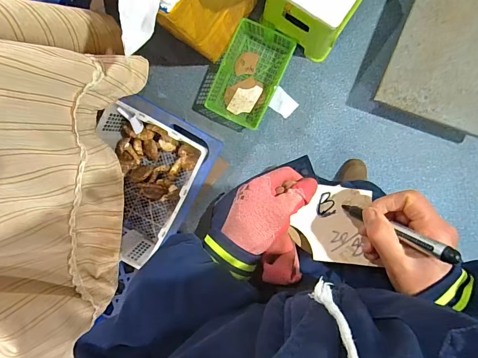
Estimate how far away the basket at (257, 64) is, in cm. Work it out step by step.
Edges: (272, 29), (226, 119)
Physical size parallel to the image plane: about 37.5 cm
Size in the image = sqrt((272 - 226)^2 + (119 - 29)^2) = 101 px
Focal length: about 330 px
Distance from the camera = focal length * physical size / size in the image = 330 * 37.5 / 101 = 122.5 cm
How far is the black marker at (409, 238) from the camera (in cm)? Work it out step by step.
Edges: (341, 205), (461, 261)
Physical size parallel to the image plane: about 13.0 cm
Size in the image = sqrt((461 - 341)^2 + (261 - 205)^2) = 132 px
Distance from the camera = focal length * physical size / size in the image = 330 * 13.0 / 132 = 32.5 cm
